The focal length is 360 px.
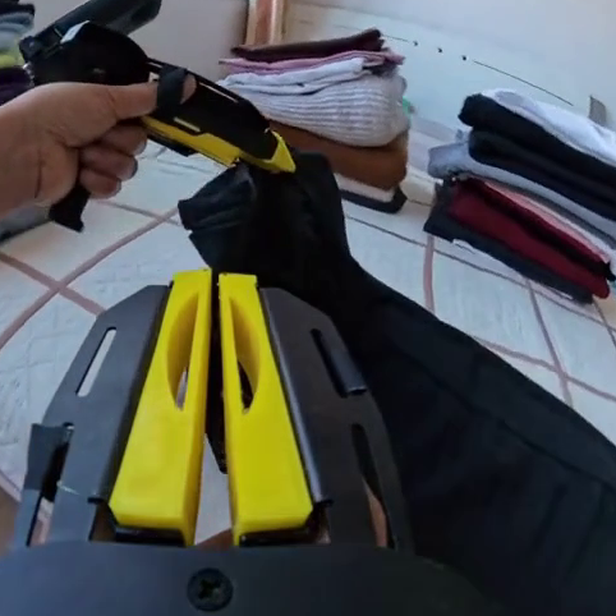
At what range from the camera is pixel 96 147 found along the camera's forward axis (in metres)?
0.169

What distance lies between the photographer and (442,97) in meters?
1.837

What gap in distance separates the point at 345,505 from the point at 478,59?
7.774 feet

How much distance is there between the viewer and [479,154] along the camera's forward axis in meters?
0.525

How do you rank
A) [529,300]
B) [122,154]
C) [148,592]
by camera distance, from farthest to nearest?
[529,300] → [122,154] → [148,592]

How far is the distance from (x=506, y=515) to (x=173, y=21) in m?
1.692

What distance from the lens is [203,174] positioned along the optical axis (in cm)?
64.3

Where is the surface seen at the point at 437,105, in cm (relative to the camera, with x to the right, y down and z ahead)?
(79.9, -114.6, 186.7)

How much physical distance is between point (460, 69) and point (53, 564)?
237.9 cm

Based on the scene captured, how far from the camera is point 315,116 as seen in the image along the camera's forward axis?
56.4 cm

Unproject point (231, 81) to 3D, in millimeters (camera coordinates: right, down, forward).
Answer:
(-120, -424, 583)

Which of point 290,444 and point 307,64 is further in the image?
point 307,64

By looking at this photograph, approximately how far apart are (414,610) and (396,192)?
648mm

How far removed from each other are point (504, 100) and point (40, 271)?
0.718 metres

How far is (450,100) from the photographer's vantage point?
1834mm

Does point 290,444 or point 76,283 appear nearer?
point 290,444

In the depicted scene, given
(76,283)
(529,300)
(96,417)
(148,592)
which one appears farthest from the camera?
(529,300)

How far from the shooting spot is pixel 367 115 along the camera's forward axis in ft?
1.775

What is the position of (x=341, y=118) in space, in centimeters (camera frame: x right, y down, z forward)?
(6.8, -31.1, 55.5)

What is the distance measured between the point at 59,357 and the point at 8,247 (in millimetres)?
263

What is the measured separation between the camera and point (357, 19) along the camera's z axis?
171.9 cm

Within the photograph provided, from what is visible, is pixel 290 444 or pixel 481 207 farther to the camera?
pixel 481 207

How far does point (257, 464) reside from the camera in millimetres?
67
